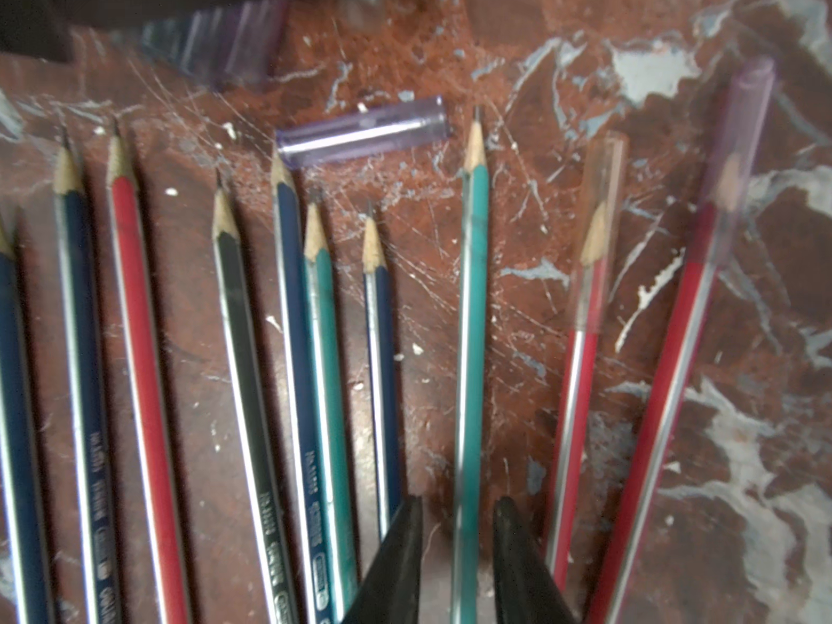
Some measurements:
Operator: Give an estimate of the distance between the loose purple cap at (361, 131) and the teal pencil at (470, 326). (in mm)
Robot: 56 mm or so.
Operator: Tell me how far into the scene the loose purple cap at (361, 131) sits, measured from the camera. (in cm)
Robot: Its depth is about 9.5 cm.
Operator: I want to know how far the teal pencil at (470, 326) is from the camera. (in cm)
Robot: It's 9.9 cm away.
